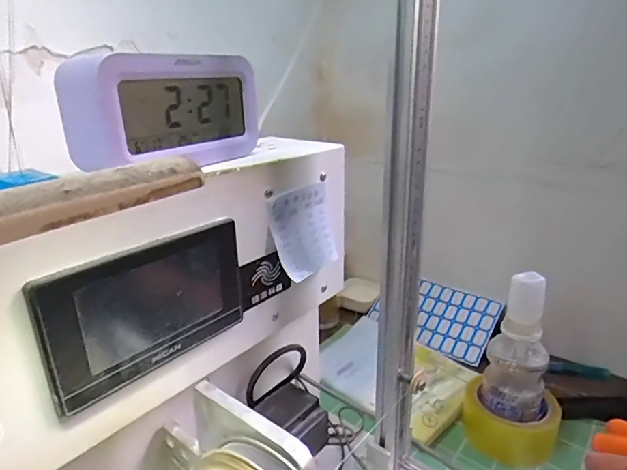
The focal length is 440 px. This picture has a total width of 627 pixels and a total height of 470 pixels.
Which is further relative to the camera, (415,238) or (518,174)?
(518,174)

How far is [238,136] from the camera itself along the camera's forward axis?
356mm

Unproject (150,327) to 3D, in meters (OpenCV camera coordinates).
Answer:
(-0.106, 0.060, 0.288)

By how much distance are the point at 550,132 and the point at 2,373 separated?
546mm

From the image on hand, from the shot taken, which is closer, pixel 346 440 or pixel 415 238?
pixel 415 238

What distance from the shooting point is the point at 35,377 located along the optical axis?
241 millimetres

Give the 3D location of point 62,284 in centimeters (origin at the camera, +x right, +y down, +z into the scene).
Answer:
(-13.4, 2.7, 23.8)

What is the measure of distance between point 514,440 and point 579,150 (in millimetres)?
334

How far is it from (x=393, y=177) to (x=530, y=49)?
14.2 cm

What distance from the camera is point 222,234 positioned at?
0.322 meters

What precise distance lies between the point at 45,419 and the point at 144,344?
0.211ft

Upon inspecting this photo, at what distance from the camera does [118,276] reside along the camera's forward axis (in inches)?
10.35

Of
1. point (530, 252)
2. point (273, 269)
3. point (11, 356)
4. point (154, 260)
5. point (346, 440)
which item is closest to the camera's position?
point (11, 356)

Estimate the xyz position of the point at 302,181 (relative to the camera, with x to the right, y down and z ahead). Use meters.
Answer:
(-0.009, -0.046, 0.385)

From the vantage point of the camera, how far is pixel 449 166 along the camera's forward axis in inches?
26.82

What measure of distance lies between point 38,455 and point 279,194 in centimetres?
23.3

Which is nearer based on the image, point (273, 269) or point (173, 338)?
point (173, 338)

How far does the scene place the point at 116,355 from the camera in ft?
0.895

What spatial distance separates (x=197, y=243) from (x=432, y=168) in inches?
19.25

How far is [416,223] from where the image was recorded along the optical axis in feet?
1.209

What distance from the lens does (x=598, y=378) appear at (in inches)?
24.14

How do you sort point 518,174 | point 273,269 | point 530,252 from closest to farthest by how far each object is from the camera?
point 273,269, point 518,174, point 530,252

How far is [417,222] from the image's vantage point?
1.212 ft
